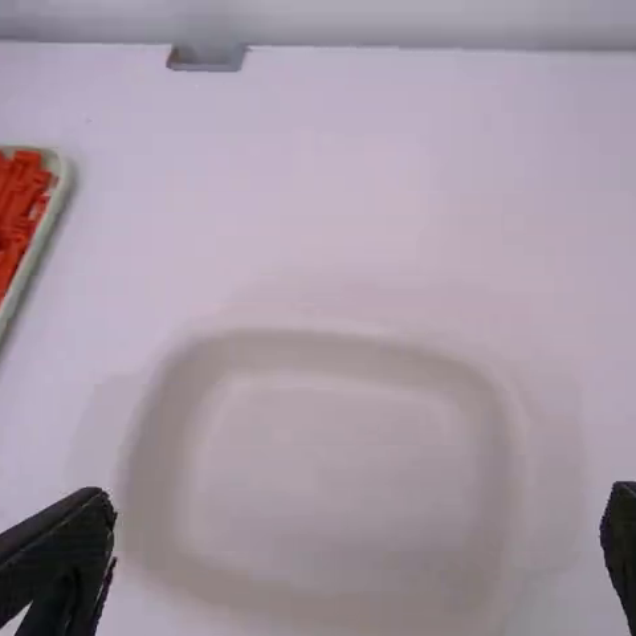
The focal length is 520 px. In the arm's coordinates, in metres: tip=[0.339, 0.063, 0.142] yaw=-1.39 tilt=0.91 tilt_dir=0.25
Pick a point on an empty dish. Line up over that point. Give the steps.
Empty dish: at (331, 452)
Spot straight below the gripper: (393, 552)
Gap right in the picture ≈ -0.031 m
Gap up in the picture ≈ 0.048 m
Picture right, in the arm's axes = (cos(yaw), sin(yaw)) = (cos(-1.39), sin(-1.39)) = (0.180, -0.984)
Picture up, in the arm's axes = (-sin(yaw), cos(yaw)) = (0.984, 0.180)
Move = gap right * picture right + gap up * picture up = -0.031 * (0.180, -0.984) + 0.048 * (0.984, 0.180) = (0.042, 0.039) m
Target = tip + move = (0.339, 0.063) + (0.042, 0.039) = (0.381, 0.102) m
Distance to move = sqrt(0.042^2 + 0.039^2) = 0.057 m
Lined up before moving (within 0.02 m)? 0.057 >= 0.02, so no
